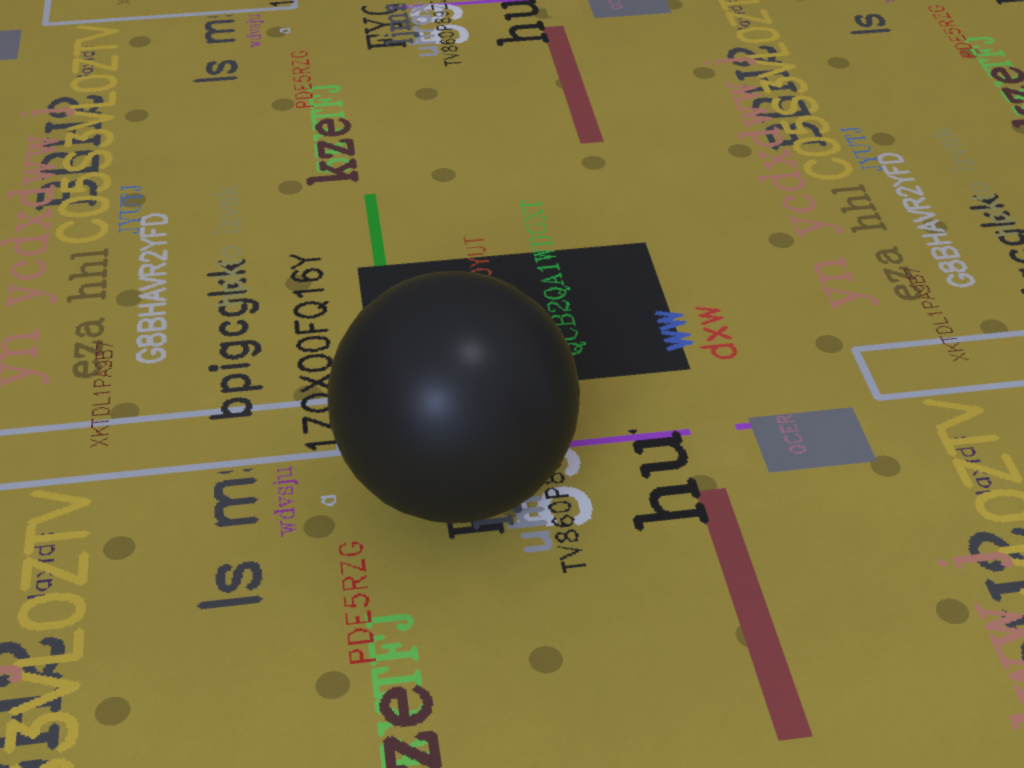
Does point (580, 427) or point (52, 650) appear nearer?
point (52, 650)

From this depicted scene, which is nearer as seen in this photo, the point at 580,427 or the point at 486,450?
the point at 486,450

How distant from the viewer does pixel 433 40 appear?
397 mm

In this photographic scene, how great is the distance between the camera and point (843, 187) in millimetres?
351

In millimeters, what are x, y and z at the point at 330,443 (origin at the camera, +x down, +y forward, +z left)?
(11, 290, 33)

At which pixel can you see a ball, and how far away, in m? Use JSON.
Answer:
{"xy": [453, 397], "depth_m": 0.247}

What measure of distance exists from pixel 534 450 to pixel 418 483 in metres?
0.019

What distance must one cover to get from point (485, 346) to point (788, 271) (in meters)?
0.103

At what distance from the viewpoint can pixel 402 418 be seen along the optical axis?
0.814ft

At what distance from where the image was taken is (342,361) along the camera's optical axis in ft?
0.846

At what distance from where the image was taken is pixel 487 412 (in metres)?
0.248

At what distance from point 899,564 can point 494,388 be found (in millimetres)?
78

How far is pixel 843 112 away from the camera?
0.374 meters

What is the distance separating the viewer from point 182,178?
0.352 meters

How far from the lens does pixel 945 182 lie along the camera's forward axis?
353mm

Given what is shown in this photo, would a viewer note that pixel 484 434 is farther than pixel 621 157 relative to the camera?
No

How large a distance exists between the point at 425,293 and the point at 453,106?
0.426 feet

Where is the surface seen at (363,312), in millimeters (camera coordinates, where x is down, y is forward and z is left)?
(-12, 262, 25)
